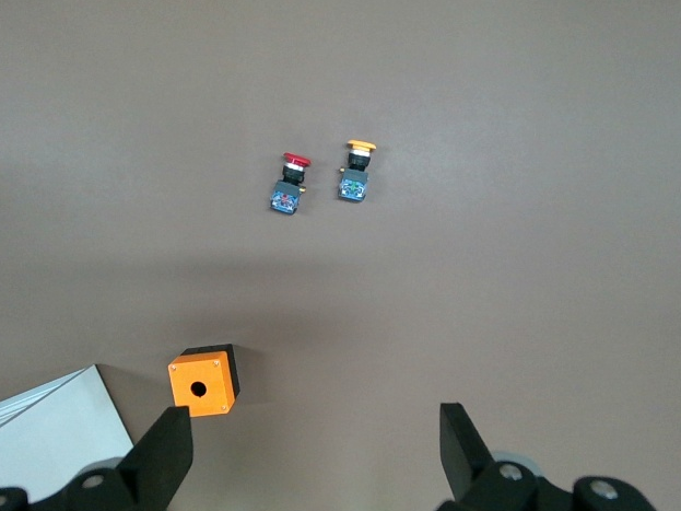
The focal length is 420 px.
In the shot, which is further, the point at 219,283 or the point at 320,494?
the point at 320,494

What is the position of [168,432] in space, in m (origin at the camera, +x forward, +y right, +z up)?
(0.131, -0.053, -0.055)

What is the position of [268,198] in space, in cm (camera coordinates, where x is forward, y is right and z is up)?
(59.4, -10.1, 7.9)

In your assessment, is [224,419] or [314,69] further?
[224,419]

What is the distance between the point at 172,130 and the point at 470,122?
0.410 meters

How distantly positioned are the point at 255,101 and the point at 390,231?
10.13 inches

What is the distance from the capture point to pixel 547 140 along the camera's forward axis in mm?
576

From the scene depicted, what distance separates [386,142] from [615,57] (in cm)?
32.5

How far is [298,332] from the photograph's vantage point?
0.621 metres

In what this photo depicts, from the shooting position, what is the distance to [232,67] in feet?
1.870

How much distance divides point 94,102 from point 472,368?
2.151 feet

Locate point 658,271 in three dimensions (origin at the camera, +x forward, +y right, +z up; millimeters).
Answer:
(598, 457, -24)

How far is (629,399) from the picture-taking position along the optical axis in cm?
62.5

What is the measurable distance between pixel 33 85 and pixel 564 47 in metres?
0.721

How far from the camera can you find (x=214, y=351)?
602 mm

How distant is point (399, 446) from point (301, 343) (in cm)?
22.3

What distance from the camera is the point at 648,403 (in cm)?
62.5

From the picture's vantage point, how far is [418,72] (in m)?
0.566

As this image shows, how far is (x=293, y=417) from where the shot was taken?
0.640 metres

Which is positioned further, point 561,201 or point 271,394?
point 271,394

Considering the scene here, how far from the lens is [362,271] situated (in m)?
0.607
